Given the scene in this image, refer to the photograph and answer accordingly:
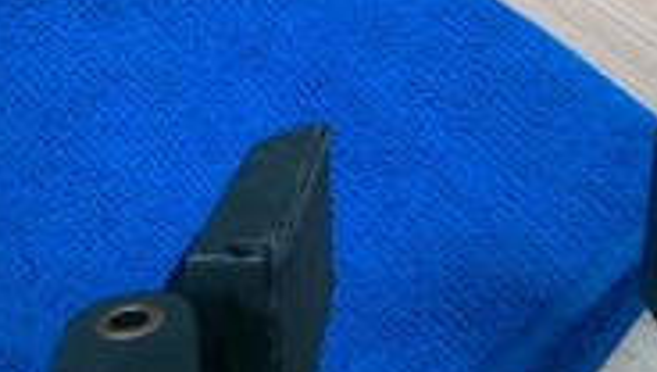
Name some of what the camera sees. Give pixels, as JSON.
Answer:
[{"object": "folded blue cloth", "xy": [26, 119]}]

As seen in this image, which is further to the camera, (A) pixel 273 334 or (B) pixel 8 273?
(B) pixel 8 273

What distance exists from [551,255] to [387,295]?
0.03 metres

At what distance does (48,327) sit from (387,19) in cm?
9.1

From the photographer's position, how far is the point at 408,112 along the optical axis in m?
0.15

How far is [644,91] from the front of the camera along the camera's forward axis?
177 mm

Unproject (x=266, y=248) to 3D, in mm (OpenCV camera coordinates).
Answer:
(-5, 5, 70)

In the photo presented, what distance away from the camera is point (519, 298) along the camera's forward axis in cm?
12.9

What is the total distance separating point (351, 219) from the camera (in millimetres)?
141

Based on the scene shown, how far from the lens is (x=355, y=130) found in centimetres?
15.1

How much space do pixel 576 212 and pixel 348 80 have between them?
5.5 centimetres

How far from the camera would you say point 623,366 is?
0.476ft

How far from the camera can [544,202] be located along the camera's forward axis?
5.24 inches

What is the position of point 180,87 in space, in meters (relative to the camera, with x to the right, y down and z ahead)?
(-0.031, -0.021, 0.172)

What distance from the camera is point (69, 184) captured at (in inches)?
5.43

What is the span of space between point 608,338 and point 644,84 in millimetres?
66
